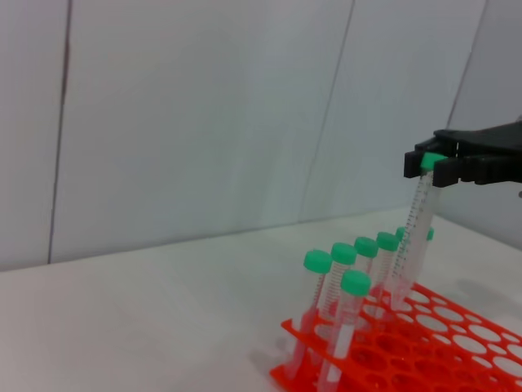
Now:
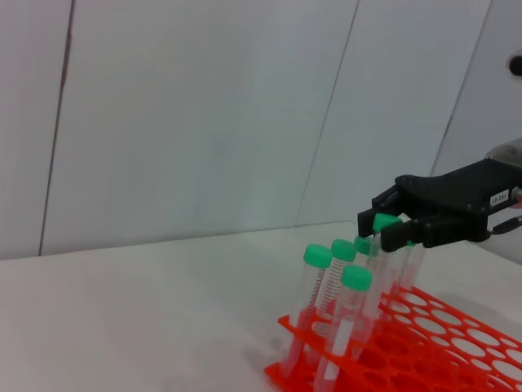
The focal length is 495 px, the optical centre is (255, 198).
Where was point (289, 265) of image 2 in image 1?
[294, 263]
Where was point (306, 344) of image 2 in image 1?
[309, 347]
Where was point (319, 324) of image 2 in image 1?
[322, 326]
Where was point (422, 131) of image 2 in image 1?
[424, 122]
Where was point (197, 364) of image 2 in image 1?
[204, 368]
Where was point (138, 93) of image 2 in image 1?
[138, 100]
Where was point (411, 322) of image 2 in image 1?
[413, 320]
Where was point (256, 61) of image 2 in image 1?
[255, 62]
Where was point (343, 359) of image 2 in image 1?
[345, 362]
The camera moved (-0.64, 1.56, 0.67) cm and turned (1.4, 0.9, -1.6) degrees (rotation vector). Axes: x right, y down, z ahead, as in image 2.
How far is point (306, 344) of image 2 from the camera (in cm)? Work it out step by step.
Match in image 1: (309, 347)
Lens distortion: small
With the camera's turn undone = (309, 347) rotated by (-1.4, -0.9, 1.6) degrees = (297, 361)
Disparity in y = 361 - 344 = 17 px
Pixels from centre = 361 - 198 = 163 px
Depth = (focal length * move down - pixels from centre * move ahead) / disparity = (495 * 1.56 - 163 * 0.67) / 17 = (772.2 - 109.21) / 17 = 662.99 / 17 = 39.0 cm
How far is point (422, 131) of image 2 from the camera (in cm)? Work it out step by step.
Match in image 1: (424, 122)
Lens distortion: small
With the camera's turn undone = (424, 122) rotated by (-1.4, -0.9, 1.6) degrees = (417, 139)
Disparity in y = 139 - 131 = 8 px, too small to triangulate
Depth ≈ 93.4 cm
